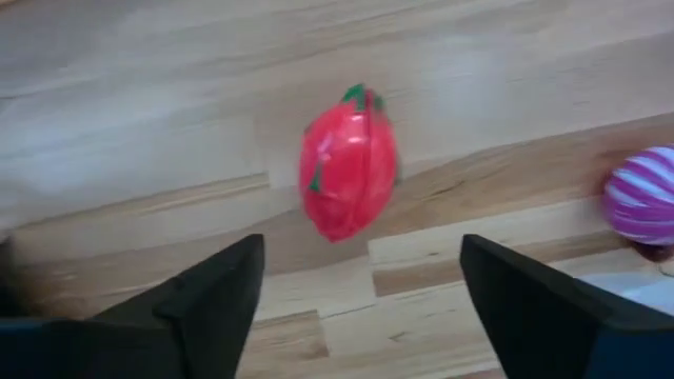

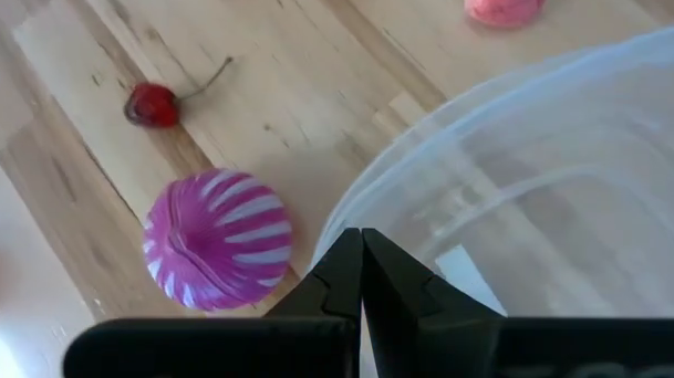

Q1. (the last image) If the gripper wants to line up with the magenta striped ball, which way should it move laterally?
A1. left

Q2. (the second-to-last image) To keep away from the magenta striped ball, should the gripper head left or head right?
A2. left

